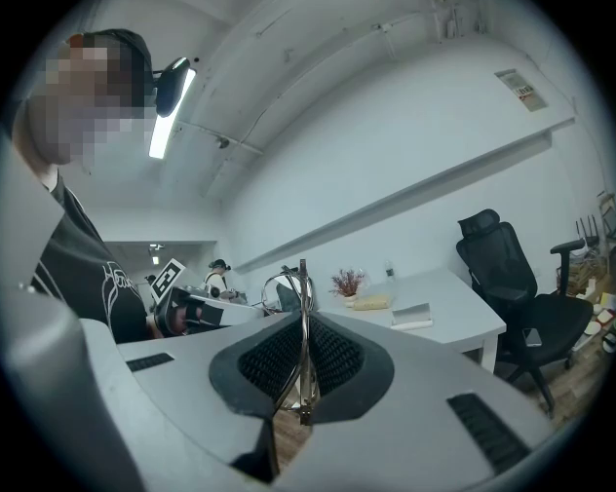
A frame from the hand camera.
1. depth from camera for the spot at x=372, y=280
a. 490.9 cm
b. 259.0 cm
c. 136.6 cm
c.
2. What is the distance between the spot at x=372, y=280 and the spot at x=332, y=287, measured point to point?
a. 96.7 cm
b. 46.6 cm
b.
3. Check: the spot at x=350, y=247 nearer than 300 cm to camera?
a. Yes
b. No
a.
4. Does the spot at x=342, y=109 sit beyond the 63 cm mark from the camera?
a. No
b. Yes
b.
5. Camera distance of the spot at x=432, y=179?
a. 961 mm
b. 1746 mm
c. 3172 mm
a.
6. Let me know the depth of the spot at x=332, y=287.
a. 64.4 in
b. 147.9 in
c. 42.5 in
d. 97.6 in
a.
